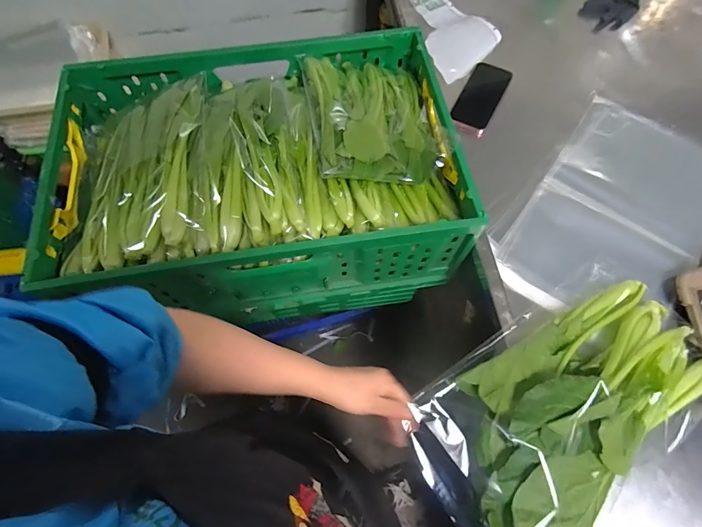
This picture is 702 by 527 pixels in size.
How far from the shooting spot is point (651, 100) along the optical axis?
72.0 cm

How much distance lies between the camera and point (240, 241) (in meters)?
0.490

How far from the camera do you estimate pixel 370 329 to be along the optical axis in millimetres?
1314

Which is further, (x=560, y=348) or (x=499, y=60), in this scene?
(x=499, y=60)

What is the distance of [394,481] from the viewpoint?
106.6 centimetres

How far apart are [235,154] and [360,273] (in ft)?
0.840

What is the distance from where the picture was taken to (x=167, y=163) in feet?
1.682

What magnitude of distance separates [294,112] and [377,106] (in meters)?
0.131

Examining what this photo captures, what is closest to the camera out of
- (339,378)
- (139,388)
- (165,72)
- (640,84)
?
(139,388)

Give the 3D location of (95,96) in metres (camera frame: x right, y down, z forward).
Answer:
(-0.455, -0.295, 0.652)

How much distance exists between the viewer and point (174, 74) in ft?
2.149

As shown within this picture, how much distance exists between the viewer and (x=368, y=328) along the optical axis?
1313 millimetres

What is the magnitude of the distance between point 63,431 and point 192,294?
1.390 ft

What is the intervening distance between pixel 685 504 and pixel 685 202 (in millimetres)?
464

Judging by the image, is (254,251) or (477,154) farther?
(477,154)

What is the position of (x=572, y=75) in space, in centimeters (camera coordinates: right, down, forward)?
(45.5, -38.4, 76.5)

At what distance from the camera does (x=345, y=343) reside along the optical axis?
129.4 centimetres

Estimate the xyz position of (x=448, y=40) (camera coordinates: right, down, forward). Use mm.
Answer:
(190, -433, 725)

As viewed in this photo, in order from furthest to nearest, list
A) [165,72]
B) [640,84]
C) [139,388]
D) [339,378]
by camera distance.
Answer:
[640,84]
[165,72]
[339,378]
[139,388]

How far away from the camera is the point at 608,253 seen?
1.850 feet

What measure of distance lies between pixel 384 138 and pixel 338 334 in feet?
2.808

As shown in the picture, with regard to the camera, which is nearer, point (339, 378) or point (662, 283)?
point (339, 378)

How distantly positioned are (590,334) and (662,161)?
0.388m
